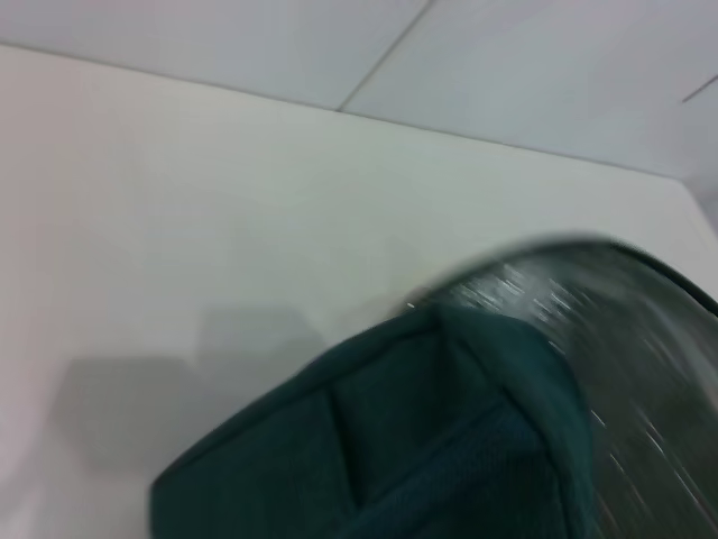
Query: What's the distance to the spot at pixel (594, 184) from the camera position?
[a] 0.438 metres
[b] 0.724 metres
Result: [b]
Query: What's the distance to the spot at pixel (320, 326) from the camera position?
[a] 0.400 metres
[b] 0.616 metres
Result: [a]
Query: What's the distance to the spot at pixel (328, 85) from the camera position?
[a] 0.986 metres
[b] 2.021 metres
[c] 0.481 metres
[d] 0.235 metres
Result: [c]
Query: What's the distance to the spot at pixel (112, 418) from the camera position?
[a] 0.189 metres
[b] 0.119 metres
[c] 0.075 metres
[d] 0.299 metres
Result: [d]
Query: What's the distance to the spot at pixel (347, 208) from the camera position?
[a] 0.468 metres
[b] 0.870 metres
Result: [a]
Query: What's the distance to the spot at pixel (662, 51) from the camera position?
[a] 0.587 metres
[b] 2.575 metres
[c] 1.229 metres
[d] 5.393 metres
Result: [a]
